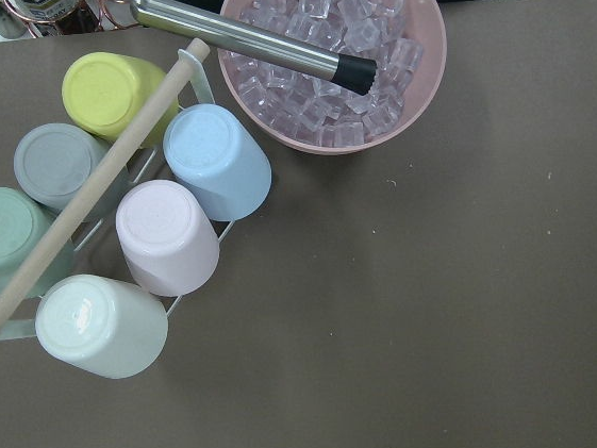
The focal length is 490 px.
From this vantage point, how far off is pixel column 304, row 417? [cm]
47.3 cm
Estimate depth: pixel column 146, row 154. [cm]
49.5 cm
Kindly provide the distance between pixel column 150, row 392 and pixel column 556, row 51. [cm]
55.2 cm
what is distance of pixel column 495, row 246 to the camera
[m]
0.510 m
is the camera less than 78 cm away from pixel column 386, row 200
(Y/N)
Y
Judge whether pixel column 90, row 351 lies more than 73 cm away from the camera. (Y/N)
N
